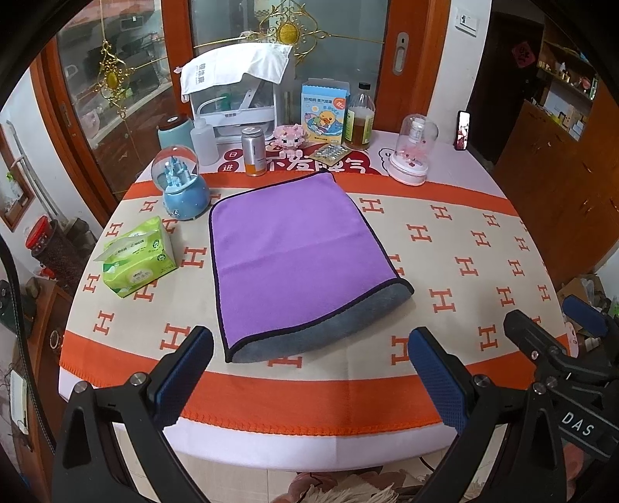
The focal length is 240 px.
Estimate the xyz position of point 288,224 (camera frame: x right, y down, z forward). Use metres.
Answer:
(-0.037, -0.070, 0.435)

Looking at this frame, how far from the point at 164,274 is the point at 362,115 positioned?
59.0 cm

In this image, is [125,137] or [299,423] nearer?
[299,423]

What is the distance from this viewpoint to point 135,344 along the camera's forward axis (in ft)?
0.970

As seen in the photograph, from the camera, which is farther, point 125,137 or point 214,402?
point 125,137

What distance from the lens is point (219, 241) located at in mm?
409

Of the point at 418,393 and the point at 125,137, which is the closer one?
the point at 418,393

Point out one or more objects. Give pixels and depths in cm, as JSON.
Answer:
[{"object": "purple towel", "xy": [294, 255], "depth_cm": 39.8}, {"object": "blue snow globe", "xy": [182, 185], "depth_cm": 39.5}, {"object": "green tissue pack", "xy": [135, 257], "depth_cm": 31.8}, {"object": "can", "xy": [253, 152], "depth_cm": 47.7}, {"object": "round table", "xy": [464, 247], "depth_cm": 42.8}]

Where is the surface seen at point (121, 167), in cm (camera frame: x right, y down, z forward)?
(-119.3, -60.3, 108.2)

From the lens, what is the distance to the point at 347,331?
32.2 centimetres

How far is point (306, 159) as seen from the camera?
1.897ft

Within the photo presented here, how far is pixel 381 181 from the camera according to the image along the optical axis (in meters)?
0.533

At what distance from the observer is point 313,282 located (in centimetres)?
37.0

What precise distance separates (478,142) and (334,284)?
3.354 m

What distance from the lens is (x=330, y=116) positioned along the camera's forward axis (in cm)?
56.2

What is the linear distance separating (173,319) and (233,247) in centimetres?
16.3

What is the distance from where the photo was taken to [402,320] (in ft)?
1.117

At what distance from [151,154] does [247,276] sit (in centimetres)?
159.1
